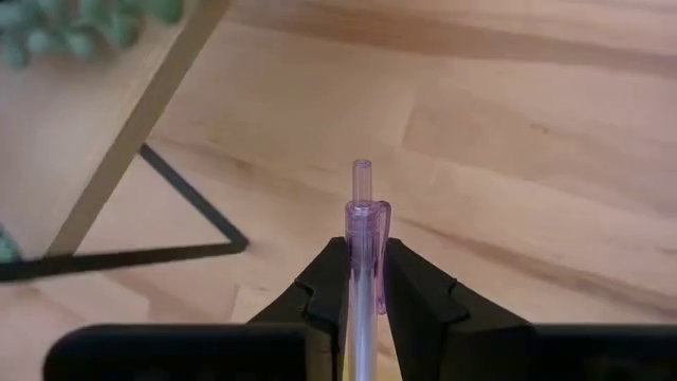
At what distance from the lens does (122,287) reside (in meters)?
0.313

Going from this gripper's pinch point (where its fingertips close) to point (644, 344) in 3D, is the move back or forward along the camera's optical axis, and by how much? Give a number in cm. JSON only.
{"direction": "back", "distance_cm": 7.3}

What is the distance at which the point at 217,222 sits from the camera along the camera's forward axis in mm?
288

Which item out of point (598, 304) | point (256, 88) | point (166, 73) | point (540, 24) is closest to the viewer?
point (166, 73)

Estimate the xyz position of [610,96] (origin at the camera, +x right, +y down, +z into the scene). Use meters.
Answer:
(0.169, -0.060, 0.209)

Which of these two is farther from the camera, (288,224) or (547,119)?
(288,224)

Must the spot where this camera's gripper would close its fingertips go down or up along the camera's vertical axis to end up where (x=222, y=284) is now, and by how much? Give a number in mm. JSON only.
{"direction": "down", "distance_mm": 55}

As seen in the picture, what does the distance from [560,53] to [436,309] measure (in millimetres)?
231

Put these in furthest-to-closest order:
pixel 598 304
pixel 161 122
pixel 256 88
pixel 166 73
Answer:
pixel 161 122
pixel 256 88
pixel 598 304
pixel 166 73

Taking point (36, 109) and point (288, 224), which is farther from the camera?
point (288, 224)

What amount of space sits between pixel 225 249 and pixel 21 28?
0.553ft

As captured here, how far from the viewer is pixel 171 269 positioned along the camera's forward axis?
0.977ft

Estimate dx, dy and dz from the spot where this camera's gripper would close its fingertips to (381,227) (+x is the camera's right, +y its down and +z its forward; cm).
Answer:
(0.4, -0.8, 0.4)

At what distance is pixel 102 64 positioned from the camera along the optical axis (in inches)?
5.20

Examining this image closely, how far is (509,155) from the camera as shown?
0.223 meters

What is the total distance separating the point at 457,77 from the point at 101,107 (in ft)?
0.693

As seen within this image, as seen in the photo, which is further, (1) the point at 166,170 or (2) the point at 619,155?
(1) the point at 166,170

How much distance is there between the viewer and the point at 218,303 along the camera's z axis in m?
0.280

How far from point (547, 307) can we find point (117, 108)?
24.7 centimetres

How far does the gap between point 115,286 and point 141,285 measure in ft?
0.100

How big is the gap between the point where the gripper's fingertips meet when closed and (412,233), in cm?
13.5

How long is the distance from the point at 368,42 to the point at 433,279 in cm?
23.0

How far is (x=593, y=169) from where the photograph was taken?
20.8cm

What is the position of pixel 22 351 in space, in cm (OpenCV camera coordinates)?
(-31.5, 15.9, 34.5)

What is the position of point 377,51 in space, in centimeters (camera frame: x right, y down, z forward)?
(3.1, -10.8, 26.0)

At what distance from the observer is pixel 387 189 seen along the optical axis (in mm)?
246

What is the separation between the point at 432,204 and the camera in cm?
23.5
